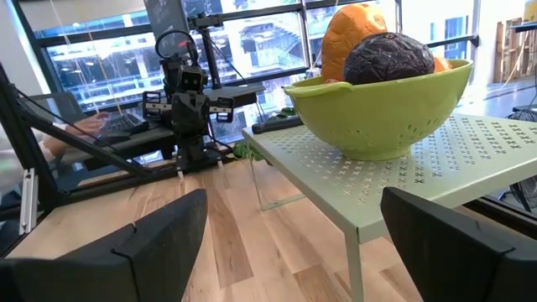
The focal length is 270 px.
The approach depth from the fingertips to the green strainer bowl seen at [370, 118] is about 3.5 in.
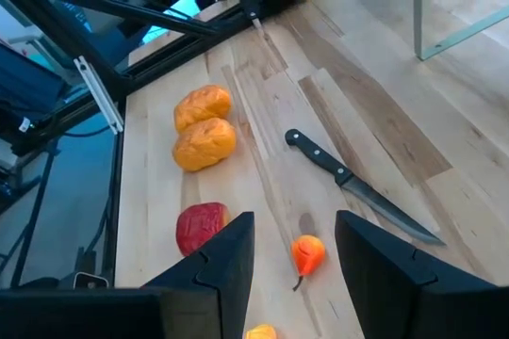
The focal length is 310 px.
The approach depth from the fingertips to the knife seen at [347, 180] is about 8.0 in.
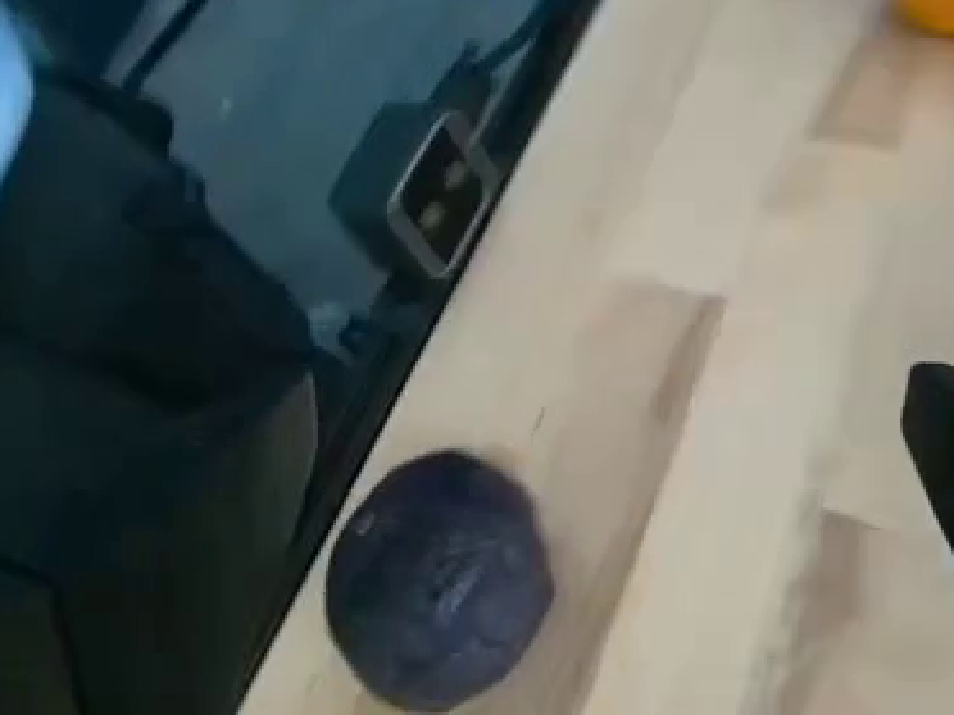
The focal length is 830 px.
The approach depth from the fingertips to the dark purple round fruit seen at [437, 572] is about 2.4 in.
